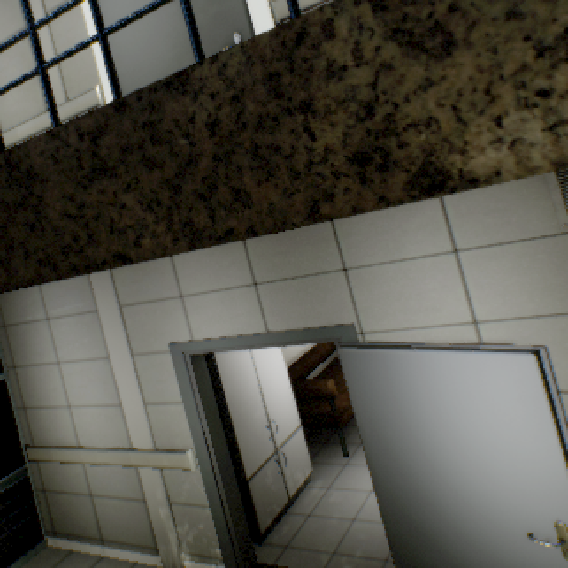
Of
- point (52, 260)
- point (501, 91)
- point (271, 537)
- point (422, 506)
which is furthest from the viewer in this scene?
point (271, 537)

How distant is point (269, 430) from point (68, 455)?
7.30 ft

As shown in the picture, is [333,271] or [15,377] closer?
[333,271]

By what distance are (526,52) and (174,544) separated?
6102 mm

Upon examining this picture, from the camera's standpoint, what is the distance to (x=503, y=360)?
3.54 m

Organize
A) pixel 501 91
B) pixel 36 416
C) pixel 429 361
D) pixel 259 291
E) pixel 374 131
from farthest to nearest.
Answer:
1. pixel 36 416
2. pixel 259 291
3. pixel 429 361
4. pixel 374 131
5. pixel 501 91

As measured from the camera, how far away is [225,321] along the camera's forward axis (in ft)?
16.4

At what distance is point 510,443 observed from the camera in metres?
3.69

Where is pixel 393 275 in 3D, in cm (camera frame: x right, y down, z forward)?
(77, -10, 418)

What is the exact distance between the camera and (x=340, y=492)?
21.9ft

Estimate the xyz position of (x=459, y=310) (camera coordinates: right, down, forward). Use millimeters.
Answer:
(1165, 141, 4035)

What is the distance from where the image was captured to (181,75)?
89cm

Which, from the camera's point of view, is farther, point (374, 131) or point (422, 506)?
point (422, 506)

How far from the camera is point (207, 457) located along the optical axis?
5.46 meters

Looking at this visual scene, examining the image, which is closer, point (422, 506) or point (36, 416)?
point (422, 506)

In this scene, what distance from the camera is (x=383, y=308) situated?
169 inches

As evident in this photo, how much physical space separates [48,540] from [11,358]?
216 cm

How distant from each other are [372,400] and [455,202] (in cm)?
154

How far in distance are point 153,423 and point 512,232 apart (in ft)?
12.4

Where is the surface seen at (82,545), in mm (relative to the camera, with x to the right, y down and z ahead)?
(-2263, 2825, 6702)

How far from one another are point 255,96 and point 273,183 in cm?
14

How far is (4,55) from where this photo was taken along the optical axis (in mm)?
5509

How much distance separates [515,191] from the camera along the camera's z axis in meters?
3.65
